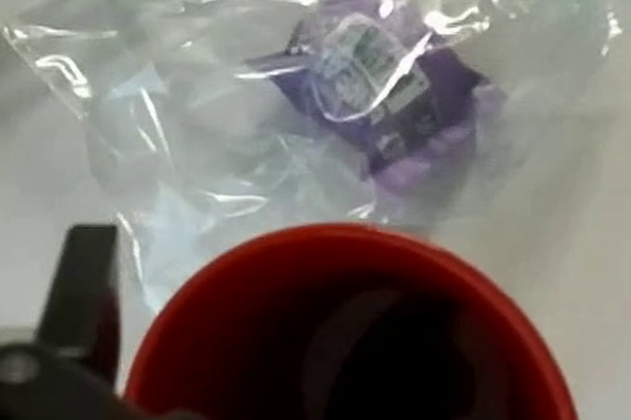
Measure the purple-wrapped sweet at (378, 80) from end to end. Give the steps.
Actual size ≈ 5.9 cm
Endpoints: (310, 13), (456, 157)
Size in pixels = √((456 − 310)² + (157 − 13)²) = 205 px
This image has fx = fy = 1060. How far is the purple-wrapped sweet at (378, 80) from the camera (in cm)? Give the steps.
Distance = focal length × actual size / size in pixels = 1060 × 5.9 / 205 = 30.5 cm
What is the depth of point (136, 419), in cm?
10.5
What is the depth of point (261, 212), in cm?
32.4
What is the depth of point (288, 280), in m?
0.237
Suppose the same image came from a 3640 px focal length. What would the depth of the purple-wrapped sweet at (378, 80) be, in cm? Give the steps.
Distance = focal length × actual size / size in pixels = 3640 × 5.9 / 205 = 104.8 cm
